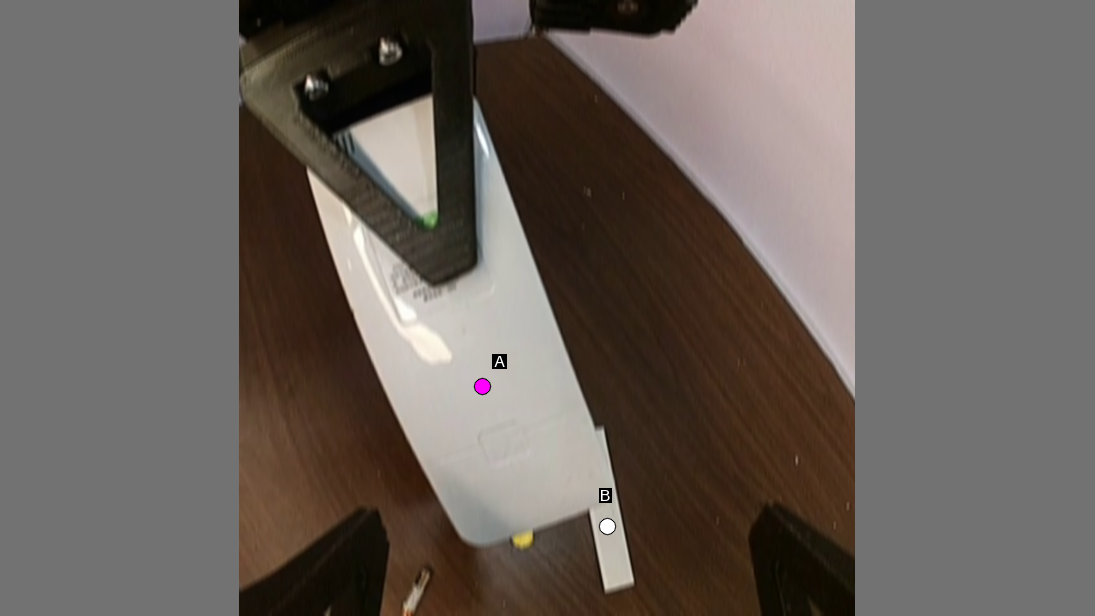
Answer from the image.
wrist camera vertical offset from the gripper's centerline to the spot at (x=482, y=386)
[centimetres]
1.9 cm up in the wrist view.

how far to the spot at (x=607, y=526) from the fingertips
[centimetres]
Something like 29.7 cm.

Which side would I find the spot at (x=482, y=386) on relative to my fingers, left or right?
Looks like left.

